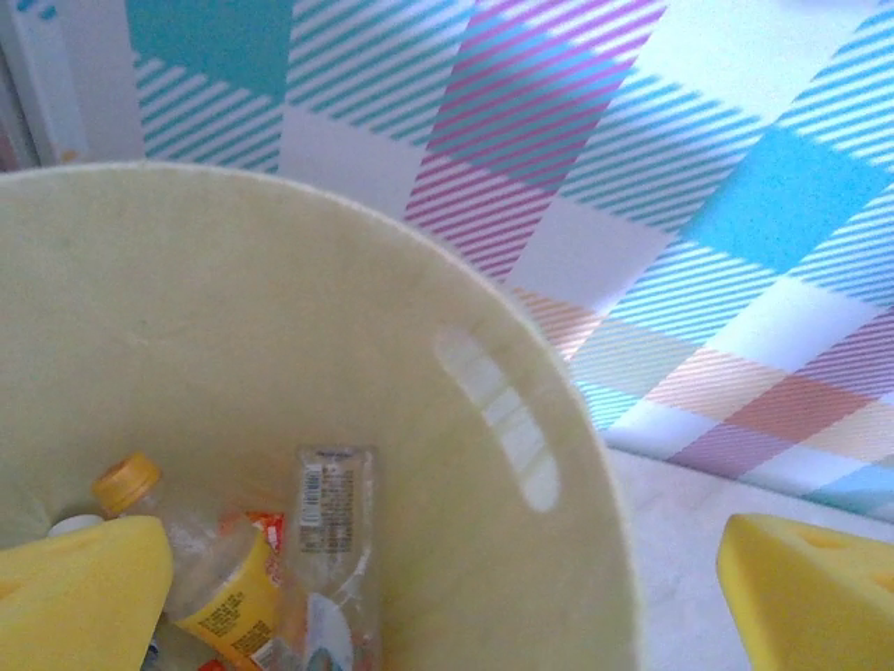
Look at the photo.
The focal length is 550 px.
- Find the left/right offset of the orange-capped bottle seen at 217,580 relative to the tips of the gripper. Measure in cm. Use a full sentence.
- Laterally, the orange-capped bottle seen at 217,580 lies away from the gripper tips by 11.7 cm to the left.
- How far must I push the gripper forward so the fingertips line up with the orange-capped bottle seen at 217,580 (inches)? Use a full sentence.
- Ignoring sideways offset, the orange-capped bottle seen at 217,580 is ahead of the fingertips along the gripper's pointing direction by 5.2 in.
